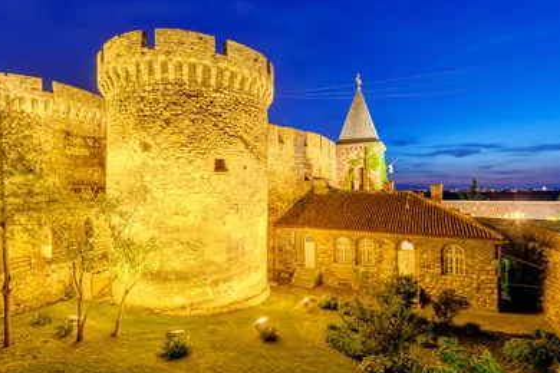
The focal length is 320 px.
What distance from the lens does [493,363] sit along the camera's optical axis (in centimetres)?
394

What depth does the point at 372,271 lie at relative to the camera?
1784 cm

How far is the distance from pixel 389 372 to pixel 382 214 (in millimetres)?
10616

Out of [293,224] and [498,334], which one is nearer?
[498,334]

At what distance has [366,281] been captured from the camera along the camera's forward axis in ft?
55.9

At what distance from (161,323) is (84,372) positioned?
12.2 ft

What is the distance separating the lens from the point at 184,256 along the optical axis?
13.0m

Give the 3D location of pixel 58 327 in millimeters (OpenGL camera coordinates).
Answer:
(-8293, -5279, -11368)

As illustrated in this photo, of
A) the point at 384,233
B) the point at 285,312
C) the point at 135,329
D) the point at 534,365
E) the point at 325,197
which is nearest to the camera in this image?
the point at 534,365

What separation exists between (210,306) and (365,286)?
7945 mm

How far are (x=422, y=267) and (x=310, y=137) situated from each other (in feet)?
42.2

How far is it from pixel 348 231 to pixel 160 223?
10.3 metres

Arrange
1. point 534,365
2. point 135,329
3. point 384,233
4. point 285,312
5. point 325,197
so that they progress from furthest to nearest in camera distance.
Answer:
point 325,197, point 384,233, point 285,312, point 135,329, point 534,365

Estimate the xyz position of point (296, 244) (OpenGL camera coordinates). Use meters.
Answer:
(0.93, -3.60, -20.07)

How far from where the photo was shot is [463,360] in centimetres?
442

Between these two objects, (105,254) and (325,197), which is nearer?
(105,254)

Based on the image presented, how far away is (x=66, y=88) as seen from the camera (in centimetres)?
1638

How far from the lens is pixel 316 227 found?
62.9ft

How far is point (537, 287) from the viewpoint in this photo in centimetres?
1659

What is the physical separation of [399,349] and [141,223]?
34.0ft

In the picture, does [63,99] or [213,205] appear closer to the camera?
[213,205]

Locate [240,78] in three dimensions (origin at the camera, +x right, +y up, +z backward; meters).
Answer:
(-1.77, 4.69, -14.08)

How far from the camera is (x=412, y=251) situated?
17.3 metres
